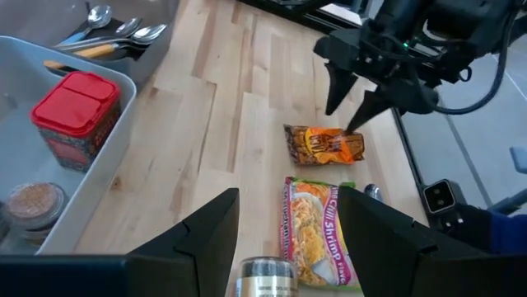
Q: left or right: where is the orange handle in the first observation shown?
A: left
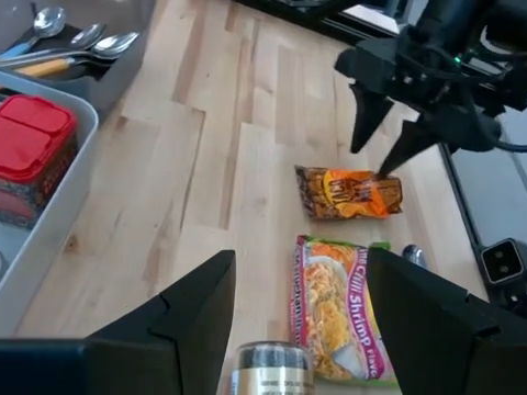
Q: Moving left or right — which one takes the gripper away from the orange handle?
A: right
